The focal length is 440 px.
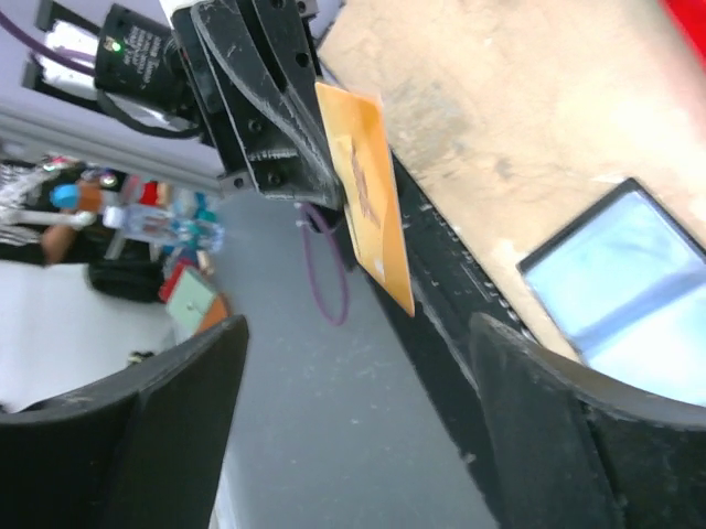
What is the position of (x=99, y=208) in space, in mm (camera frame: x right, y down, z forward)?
(-478, -114, 784)

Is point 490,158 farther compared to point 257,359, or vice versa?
point 257,359

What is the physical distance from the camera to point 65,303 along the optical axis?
8.233 ft

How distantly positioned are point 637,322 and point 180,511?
0.28m

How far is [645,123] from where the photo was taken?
30.0cm

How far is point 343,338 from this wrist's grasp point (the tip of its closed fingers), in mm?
348

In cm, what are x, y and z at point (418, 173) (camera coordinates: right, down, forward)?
(6.0, -10.2, 45.4)

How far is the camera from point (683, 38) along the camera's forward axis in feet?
0.95

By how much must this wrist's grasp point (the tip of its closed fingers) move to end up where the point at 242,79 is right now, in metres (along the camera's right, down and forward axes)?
(-0.055, -0.108, 0.053)

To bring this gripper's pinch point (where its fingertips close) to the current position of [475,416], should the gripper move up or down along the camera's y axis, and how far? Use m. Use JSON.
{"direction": "down", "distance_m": 0.102}

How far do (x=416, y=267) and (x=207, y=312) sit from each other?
0.45 meters

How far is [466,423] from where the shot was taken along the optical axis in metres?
0.36

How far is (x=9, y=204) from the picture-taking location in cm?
123.0

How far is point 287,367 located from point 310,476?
0.444ft

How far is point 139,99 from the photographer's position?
0.28 metres

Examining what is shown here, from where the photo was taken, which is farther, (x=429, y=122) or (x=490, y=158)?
(x=429, y=122)

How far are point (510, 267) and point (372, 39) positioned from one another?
0.36 metres

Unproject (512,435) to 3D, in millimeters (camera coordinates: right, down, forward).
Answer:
(39, 42, 110)

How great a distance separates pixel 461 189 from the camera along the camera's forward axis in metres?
0.41

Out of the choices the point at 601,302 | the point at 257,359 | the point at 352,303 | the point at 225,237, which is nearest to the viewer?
the point at 601,302

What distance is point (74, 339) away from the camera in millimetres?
2402

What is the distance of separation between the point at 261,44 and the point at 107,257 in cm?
161.3

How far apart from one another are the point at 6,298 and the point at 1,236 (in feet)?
3.68

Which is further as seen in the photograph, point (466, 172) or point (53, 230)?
point (53, 230)

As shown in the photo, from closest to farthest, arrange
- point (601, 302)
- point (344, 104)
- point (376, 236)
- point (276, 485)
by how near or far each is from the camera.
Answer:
point (344, 104), point (376, 236), point (601, 302), point (276, 485)

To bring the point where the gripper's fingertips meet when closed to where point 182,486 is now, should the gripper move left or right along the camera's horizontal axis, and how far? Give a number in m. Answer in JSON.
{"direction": "left", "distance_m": 0.039}

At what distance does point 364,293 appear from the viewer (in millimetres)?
479
